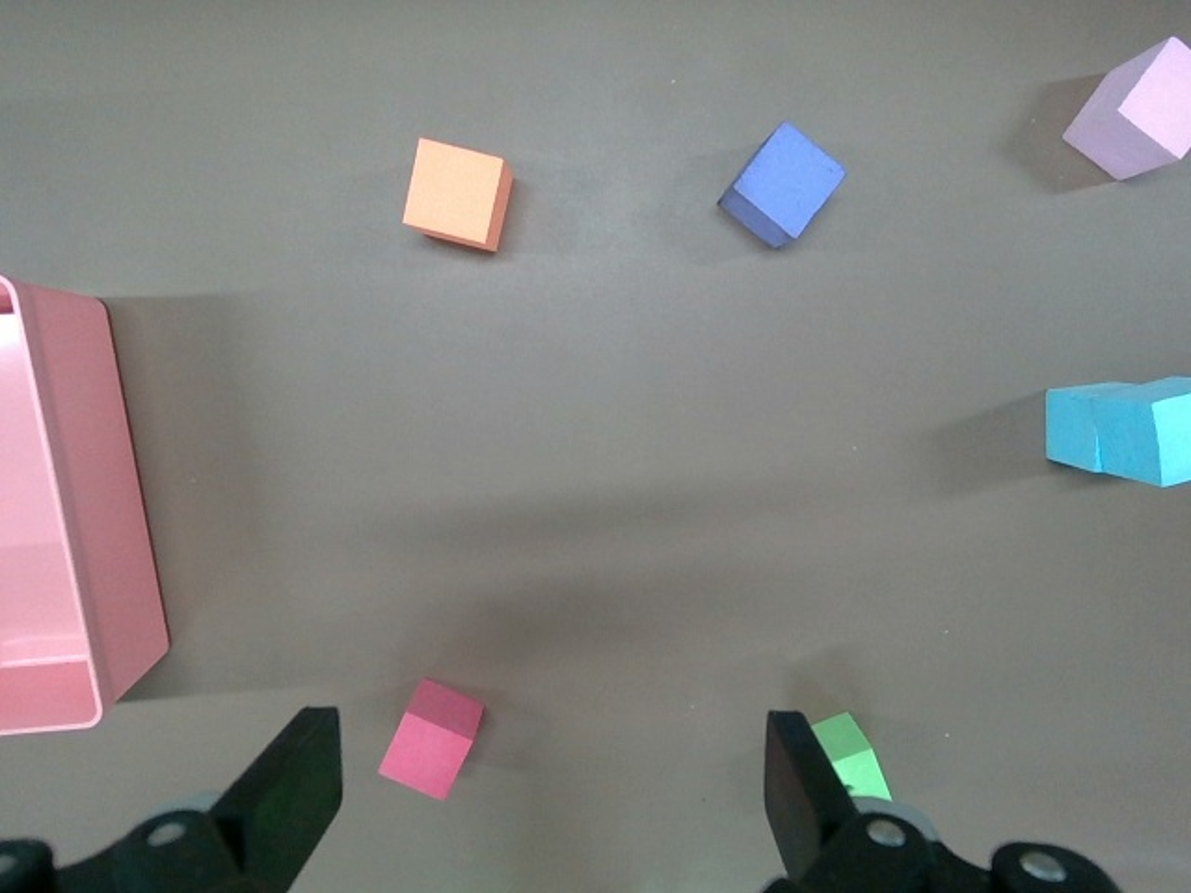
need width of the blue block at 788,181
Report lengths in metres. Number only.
0.075
